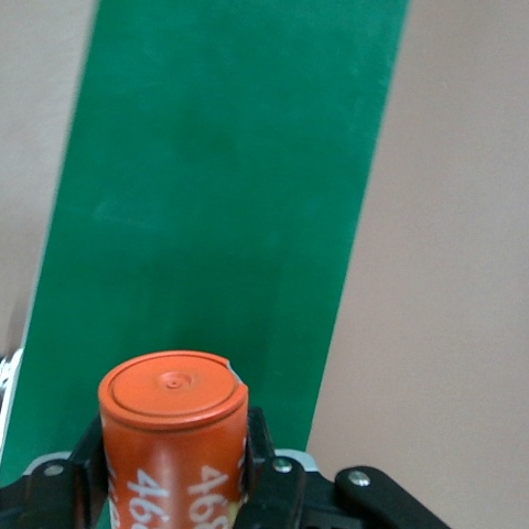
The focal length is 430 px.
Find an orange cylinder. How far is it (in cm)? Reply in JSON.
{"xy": [173, 405], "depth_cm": 12.2}
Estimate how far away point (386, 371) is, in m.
0.308
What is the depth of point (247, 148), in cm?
20.7
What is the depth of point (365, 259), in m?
0.301
